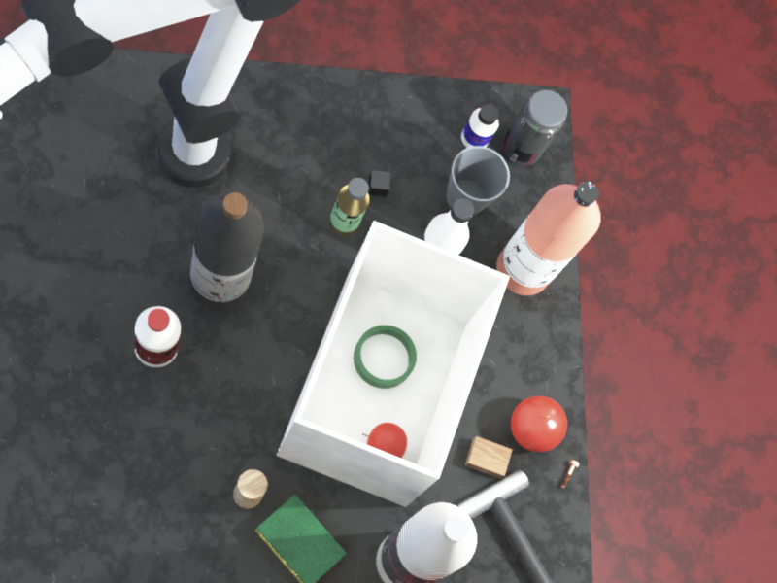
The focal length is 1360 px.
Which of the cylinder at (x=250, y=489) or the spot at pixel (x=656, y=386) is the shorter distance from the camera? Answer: The cylinder at (x=250, y=489).
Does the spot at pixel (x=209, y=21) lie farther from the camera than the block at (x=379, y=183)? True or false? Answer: False.
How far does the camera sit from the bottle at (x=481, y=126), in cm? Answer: Approximately 209 cm.
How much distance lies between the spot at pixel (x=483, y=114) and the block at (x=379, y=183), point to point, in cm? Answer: Approximately 19 cm.
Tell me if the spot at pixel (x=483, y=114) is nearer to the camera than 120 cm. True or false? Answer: False.
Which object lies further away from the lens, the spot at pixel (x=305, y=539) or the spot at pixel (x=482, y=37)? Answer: The spot at pixel (x=482, y=37).
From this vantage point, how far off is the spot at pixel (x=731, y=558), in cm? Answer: Approximately 284 cm.
